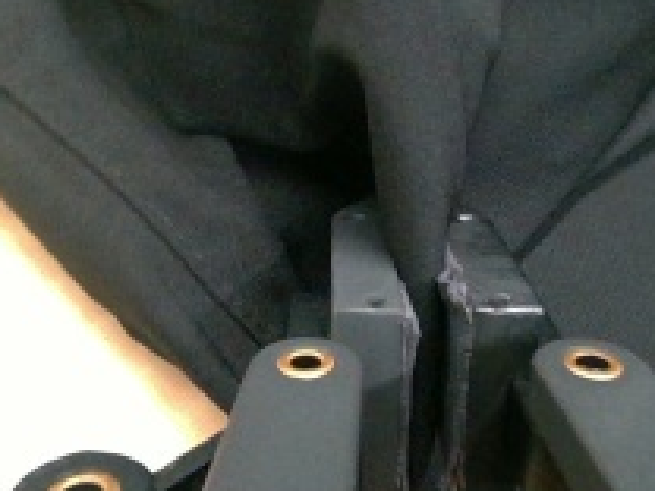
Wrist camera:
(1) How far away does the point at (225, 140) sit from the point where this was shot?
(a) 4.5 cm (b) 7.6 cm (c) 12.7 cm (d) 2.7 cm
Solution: (c)
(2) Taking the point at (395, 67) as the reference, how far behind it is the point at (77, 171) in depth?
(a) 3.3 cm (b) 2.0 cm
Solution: (a)
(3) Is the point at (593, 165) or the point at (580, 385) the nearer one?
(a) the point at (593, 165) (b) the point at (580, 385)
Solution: (b)
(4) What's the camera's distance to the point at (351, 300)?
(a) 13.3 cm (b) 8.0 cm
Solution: (b)
